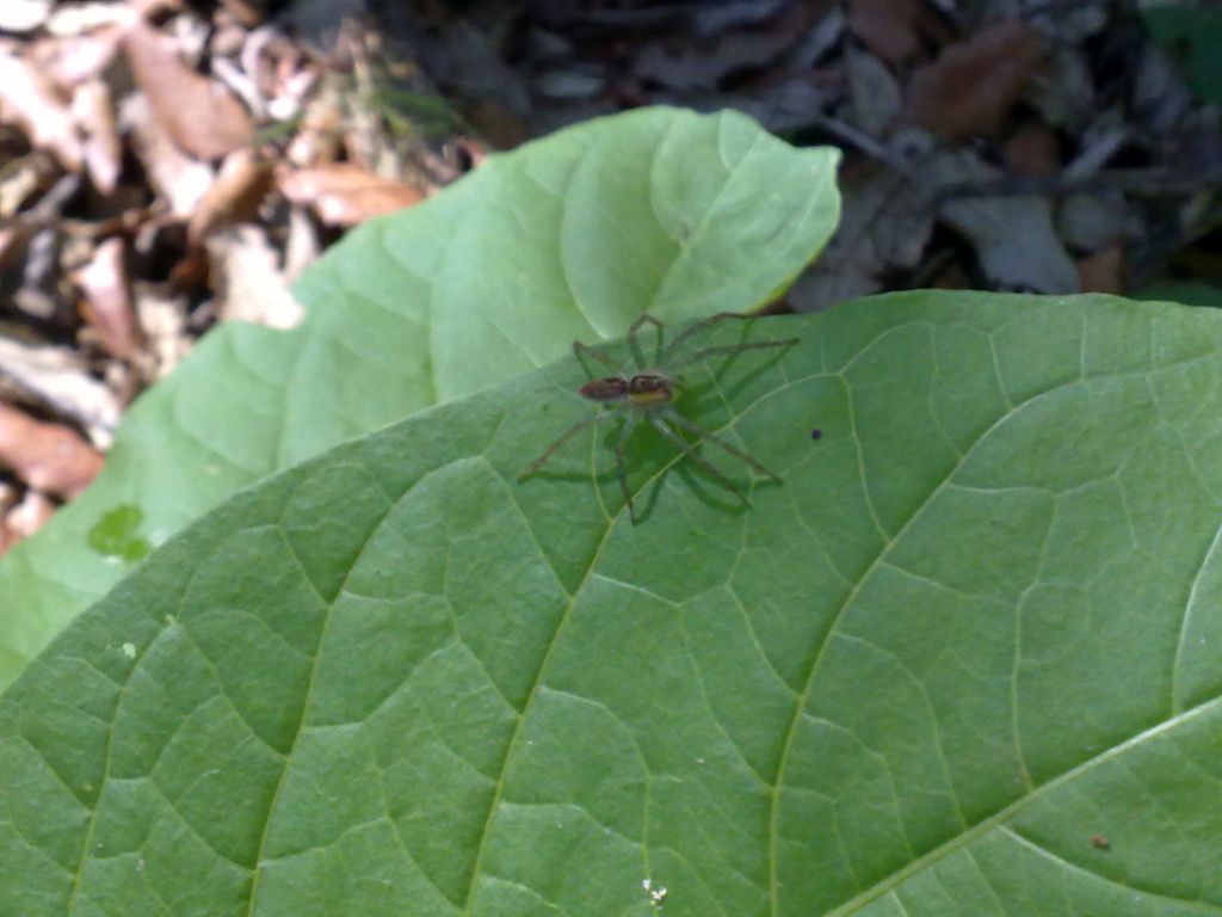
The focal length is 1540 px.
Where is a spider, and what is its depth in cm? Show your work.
Position in the image: (655, 400)
Endpoints: (518, 475), (797, 339)
Size in the image = sqrt((797 - 518)^2 + (475 - 339)^2) = 310 px
True size ≈ 3.3 cm
Distance = focal length * true size / size in the image = 1540 * 3.3 / 310 = 16.4 cm
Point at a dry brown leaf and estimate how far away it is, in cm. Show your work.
Position in the image: (345, 194)
Endpoints: (277, 185), (421, 199)
Size in the image = sqrt((421 - 277)^2 + (199 - 185)^2) = 145 px
True size ≈ 3.2 cm
Distance = focal length * true size / size in the image = 1540 * 3.2 / 145 = 34.0 cm
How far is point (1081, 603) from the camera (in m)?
0.13
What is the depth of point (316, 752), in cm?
14.0
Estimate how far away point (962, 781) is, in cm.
13.2
